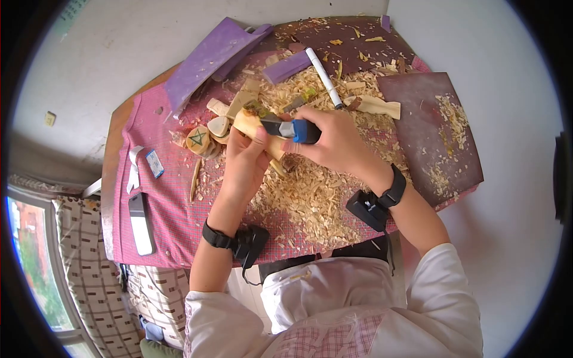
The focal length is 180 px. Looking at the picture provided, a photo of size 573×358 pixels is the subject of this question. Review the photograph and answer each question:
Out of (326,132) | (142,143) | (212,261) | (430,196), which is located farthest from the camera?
(142,143)

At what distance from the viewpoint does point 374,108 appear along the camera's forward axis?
0.292 metres

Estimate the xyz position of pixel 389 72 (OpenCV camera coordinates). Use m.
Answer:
(0.214, -0.224, 0.301)

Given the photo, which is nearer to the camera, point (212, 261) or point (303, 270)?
point (212, 261)

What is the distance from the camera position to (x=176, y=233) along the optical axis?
0.309 metres

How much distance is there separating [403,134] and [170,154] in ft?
1.600

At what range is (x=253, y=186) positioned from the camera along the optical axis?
253 millimetres

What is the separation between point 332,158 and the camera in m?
0.219

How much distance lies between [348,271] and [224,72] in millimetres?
535

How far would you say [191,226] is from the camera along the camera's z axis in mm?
315

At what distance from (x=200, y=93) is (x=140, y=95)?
0.319 m

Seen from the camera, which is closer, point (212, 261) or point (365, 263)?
point (212, 261)

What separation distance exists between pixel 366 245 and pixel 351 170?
31.5cm

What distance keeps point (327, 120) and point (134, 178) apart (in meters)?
0.479

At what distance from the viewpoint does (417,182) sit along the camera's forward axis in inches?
10.77

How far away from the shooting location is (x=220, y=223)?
24.0 centimetres

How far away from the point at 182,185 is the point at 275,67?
30.8 centimetres

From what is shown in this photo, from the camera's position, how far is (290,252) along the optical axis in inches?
11.18

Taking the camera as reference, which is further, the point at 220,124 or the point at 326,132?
the point at 220,124

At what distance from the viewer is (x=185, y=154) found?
0.348 metres

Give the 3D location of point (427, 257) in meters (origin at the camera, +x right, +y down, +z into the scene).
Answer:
(0.231, 0.133, 0.218)

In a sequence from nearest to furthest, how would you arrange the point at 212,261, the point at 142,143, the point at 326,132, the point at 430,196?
the point at 326,132
the point at 212,261
the point at 430,196
the point at 142,143

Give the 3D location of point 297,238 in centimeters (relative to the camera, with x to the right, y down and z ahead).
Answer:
(1.3, 9.9, 28.6)
